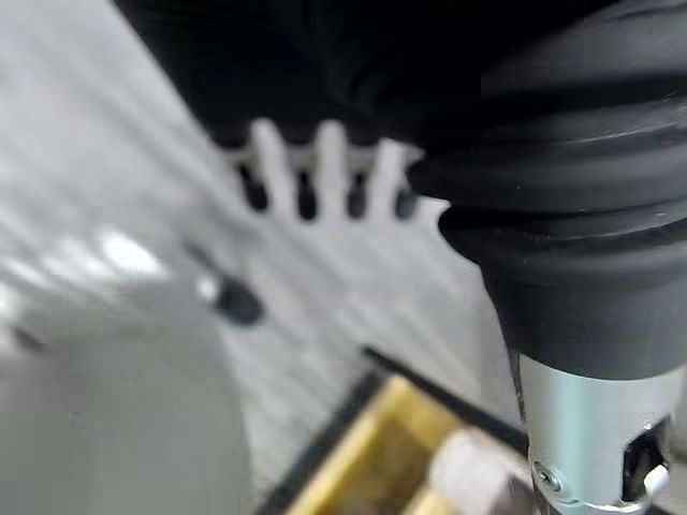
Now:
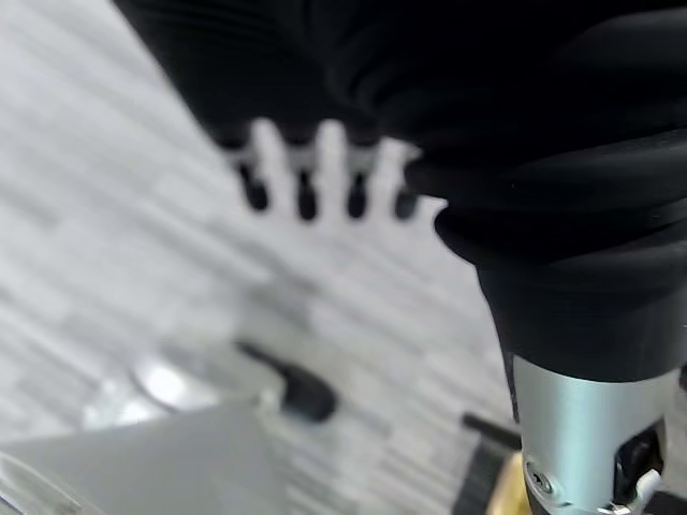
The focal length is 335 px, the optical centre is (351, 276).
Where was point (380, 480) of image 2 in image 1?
[284, 380]
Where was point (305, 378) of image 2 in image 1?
[240, 289]
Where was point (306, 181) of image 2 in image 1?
on the gripper
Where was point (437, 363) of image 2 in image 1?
[354, 301]
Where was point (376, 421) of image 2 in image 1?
[292, 335]
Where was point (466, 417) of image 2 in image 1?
[367, 348]
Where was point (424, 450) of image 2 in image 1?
[325, 364]
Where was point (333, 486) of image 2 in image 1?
[243, 377]
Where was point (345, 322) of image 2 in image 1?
[286, 248]
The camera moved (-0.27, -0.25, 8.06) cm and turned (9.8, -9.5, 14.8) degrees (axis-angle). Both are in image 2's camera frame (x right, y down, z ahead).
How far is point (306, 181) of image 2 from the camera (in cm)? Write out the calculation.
Same point in image 1: it moves with the camera, so can't triangulate
Estimated depth ≈ 20.3 cm
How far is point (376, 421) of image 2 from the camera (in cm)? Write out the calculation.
Same point in image 1: (292, 335)
Lens distortion: small
Corrected for the turn = (292, 335) rotated by (-9.8, 9.5, -14.8) degrees = (371, 402)
Disparity in y = 402 − 421 = -19 px
Pixels from centre = 402 − 276 = 126 px
Depth = (focal length × move down − pixels from centre × move ahead) / disparity = (335 × (-0.25) − 126 × 8.06) / (-19) = (-83.75 − 1015.56) / (-19) = -1099.31 / (-19) = 57.9 cm
